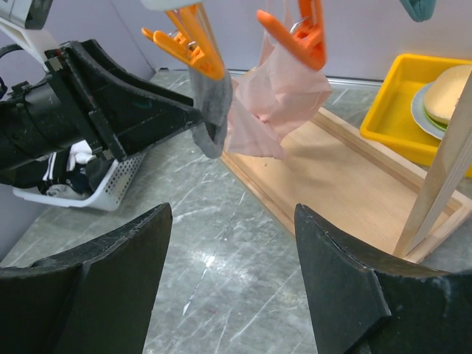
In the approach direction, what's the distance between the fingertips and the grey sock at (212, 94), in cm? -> 14.9 cm
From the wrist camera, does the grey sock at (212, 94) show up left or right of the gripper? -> left
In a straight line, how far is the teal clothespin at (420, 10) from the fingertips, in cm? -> 15.2 cm
